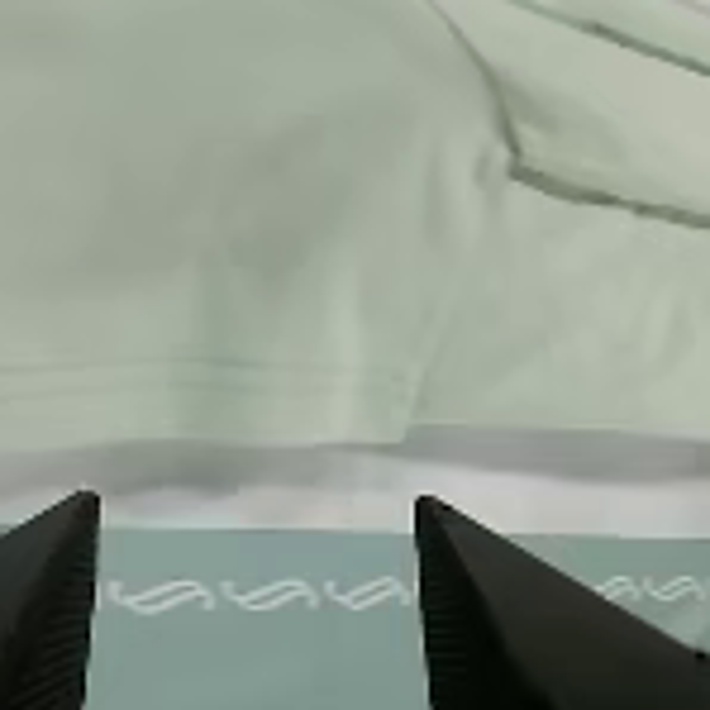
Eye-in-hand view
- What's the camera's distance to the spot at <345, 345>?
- approximately 34.3 centimetres
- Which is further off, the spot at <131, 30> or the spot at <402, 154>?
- the spot at <402, 154>
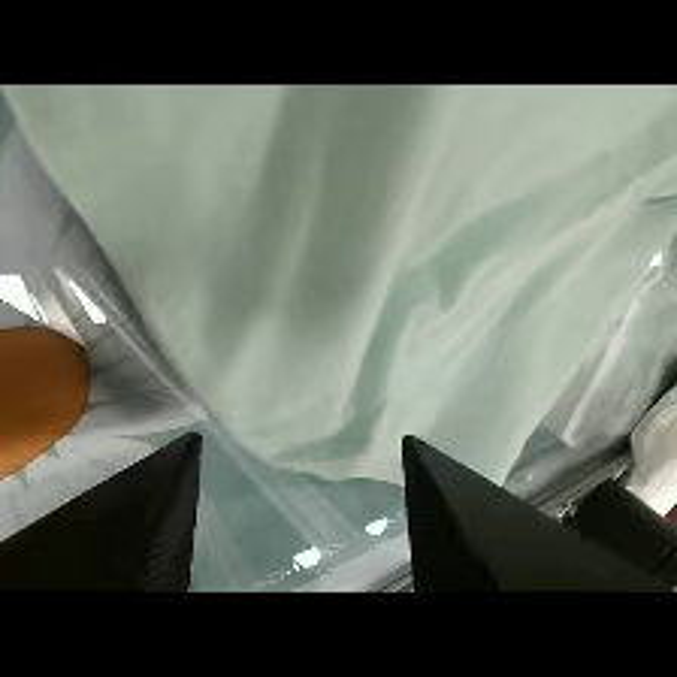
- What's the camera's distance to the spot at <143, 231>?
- approximately 14.1 centimetres
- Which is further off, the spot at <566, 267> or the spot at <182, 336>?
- the spot at <566, 267>
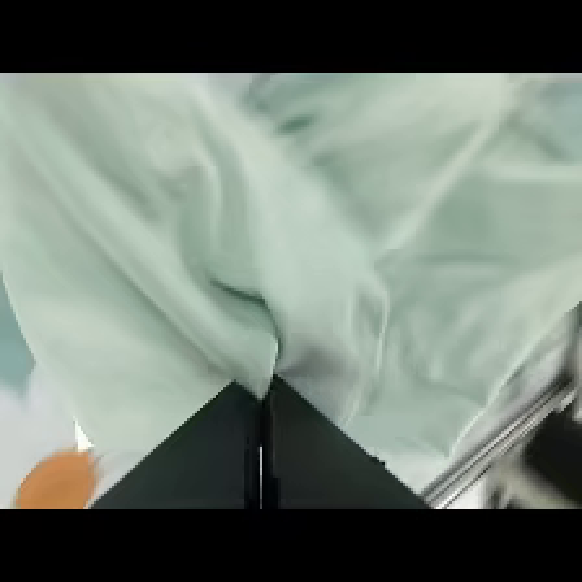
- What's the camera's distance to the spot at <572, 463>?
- approximately 67.2 centimetres
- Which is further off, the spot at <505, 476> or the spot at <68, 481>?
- the spot at <505, 476>
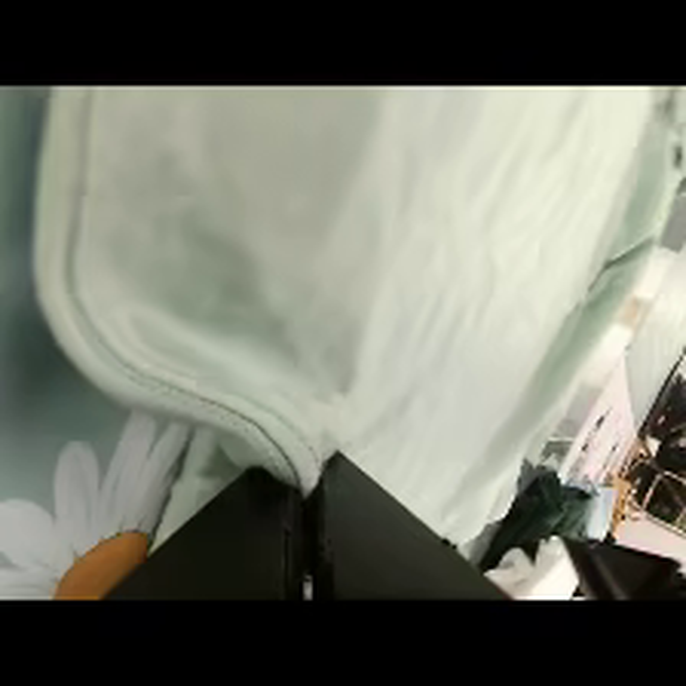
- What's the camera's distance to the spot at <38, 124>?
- approximately 14.5 centimetres
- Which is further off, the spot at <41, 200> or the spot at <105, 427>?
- the spot at <105, 427>
